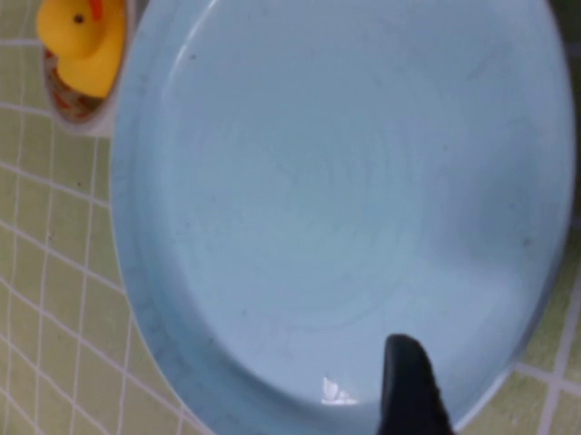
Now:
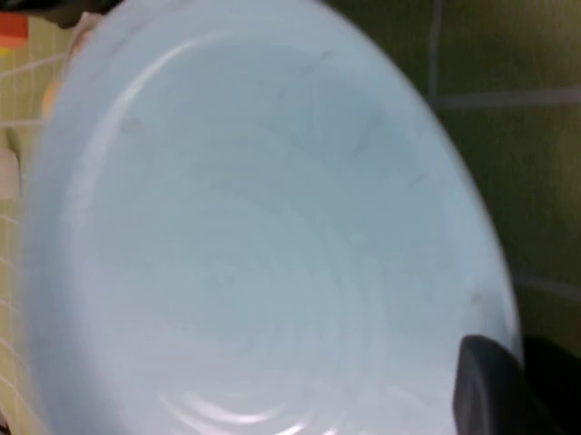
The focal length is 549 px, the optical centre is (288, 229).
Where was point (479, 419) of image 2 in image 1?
on the gripper
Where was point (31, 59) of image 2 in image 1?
out of view
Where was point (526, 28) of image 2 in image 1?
out of view
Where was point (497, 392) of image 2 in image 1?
on the gripper
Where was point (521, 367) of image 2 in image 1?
on the gripper
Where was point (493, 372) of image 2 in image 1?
on the gripper
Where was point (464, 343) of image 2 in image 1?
on the gripper
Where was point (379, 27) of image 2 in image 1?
out of view
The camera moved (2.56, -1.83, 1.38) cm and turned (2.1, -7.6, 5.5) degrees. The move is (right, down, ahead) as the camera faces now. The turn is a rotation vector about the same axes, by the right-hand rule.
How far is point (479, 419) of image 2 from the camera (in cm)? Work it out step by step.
Match in image 1: it moves with the camera, so can't triangulate
Depth: about 9.9 cm
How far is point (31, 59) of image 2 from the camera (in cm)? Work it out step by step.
Match in image 1: out of view, so can't triangulate
Depth: about 36.8 cm
